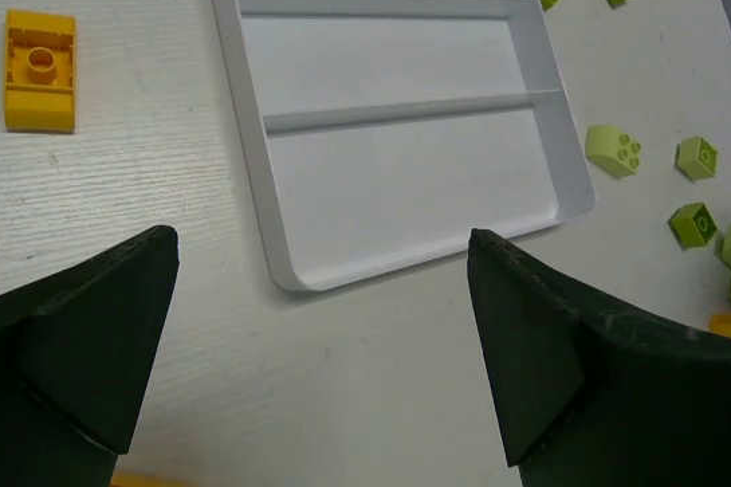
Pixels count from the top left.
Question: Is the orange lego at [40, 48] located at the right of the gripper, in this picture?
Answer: No.

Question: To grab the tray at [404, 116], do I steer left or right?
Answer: Right.

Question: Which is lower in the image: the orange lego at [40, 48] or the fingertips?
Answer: The fingertips.

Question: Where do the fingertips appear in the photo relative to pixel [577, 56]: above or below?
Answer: Below.

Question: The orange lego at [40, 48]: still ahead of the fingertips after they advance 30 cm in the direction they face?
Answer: No.

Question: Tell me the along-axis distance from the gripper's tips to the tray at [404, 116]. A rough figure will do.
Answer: About 0.20 m.

